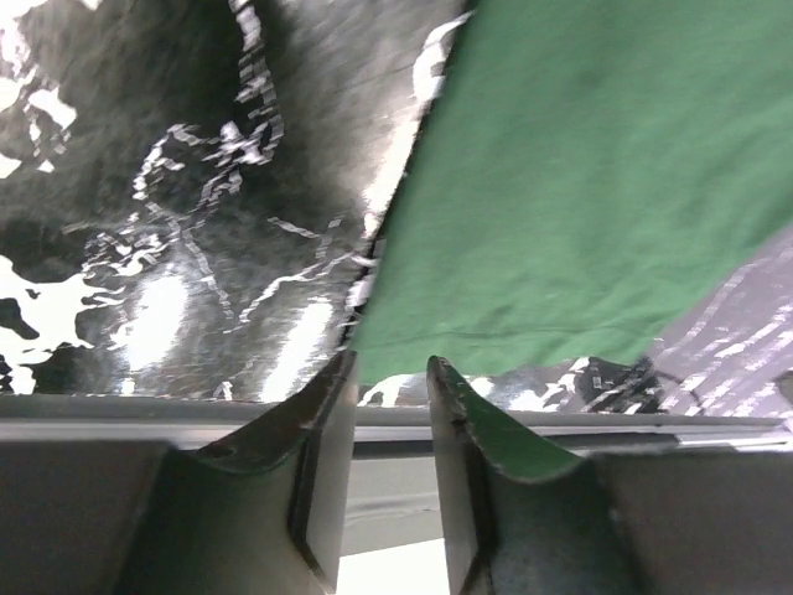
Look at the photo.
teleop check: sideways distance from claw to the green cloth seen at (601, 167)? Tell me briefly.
Close to 2.9 inches right.
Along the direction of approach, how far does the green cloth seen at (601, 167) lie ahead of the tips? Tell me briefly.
Still 2.5 inches.
